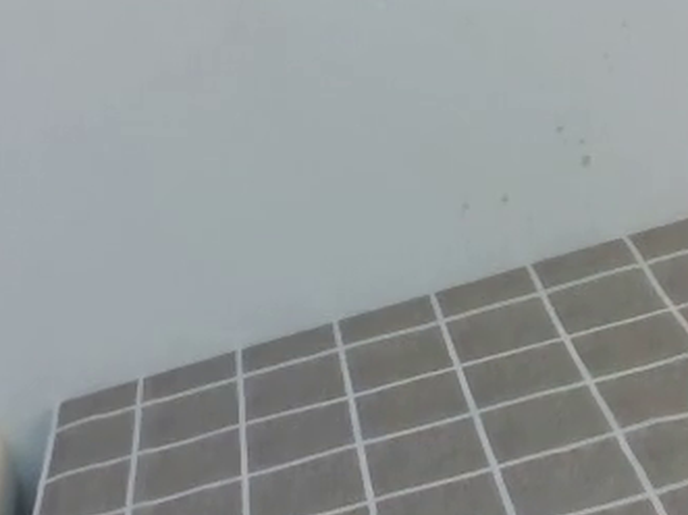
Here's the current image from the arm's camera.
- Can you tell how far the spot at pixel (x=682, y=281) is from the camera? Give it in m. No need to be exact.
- 0.58 metres.
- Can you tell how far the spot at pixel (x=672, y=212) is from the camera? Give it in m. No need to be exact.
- 0.63 metres.
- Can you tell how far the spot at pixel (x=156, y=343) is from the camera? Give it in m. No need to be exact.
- 0.63 metres.
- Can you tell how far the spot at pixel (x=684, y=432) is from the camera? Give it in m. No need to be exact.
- 0.48 metres.
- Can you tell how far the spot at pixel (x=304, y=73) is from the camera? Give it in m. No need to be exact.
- 0.57 metres.
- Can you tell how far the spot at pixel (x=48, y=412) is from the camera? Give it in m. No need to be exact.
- 0.64 metres.
